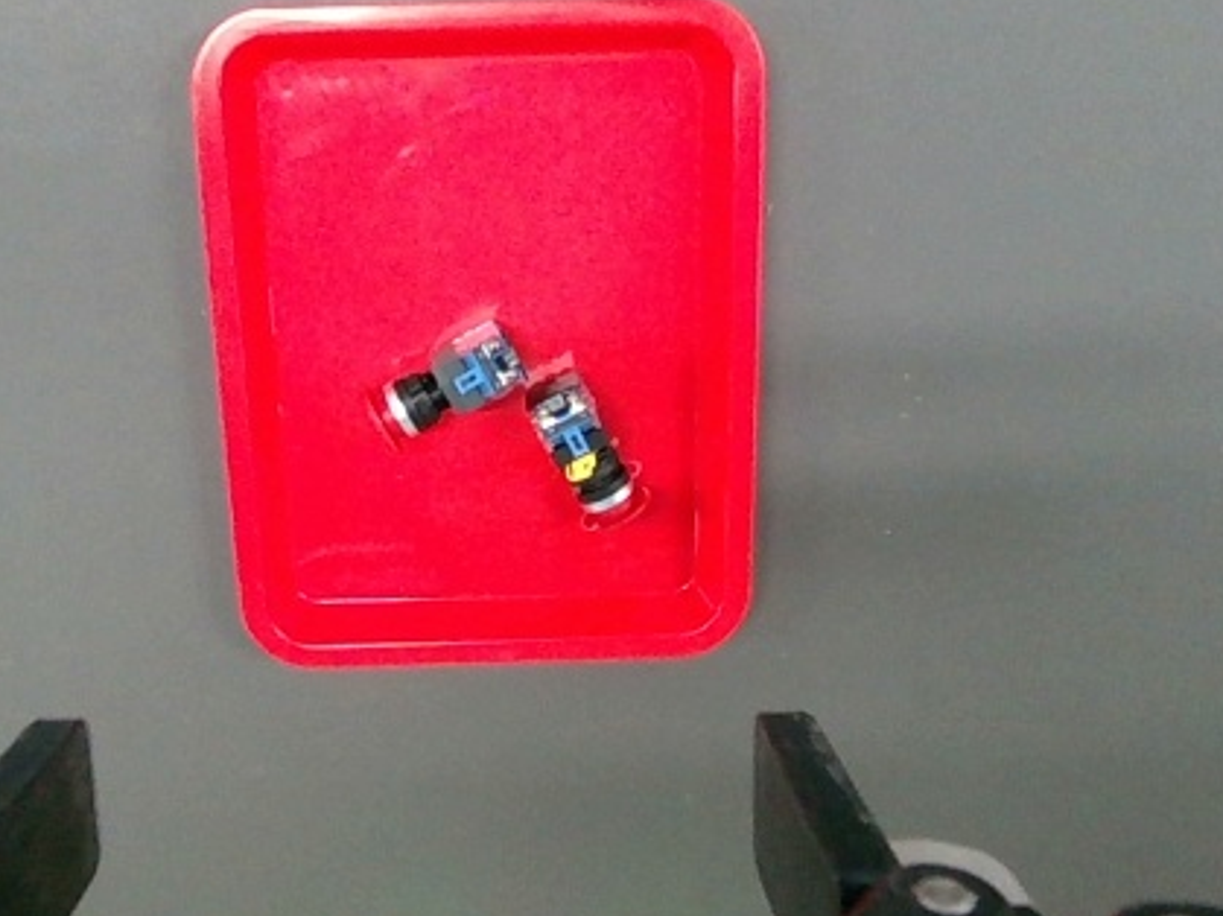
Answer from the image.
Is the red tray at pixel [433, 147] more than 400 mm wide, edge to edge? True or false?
False.
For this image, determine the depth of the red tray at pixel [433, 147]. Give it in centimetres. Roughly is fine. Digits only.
55
